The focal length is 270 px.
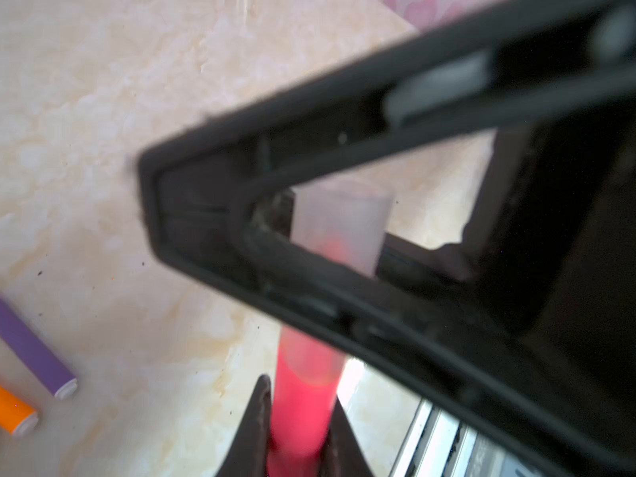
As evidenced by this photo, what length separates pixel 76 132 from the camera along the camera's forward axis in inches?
10.19

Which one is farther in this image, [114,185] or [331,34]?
[331,34]

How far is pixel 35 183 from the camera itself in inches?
9.05

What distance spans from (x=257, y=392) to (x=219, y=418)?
18.9 cm

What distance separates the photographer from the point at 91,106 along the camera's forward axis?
27.4cm

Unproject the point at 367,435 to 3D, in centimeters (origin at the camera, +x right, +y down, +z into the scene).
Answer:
(4.3, 16.5, 24.5)

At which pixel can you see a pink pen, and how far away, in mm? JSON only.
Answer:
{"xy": [303, 412], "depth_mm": 59}

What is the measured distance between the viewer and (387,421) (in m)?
0.255

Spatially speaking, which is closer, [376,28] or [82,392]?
[82,392]

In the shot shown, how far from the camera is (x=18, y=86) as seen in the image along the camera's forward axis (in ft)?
0.843

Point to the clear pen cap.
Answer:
(341, 223)

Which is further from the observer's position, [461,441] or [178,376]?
[461,441]

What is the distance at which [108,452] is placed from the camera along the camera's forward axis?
0.604 feet

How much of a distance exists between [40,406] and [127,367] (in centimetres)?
5.9

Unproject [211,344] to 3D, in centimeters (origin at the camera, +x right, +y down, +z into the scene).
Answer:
(-9.7, 8.8, 23.1)

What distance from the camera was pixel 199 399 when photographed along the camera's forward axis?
0.702ft

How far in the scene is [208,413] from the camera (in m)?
0.213

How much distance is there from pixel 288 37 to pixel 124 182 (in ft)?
1.047
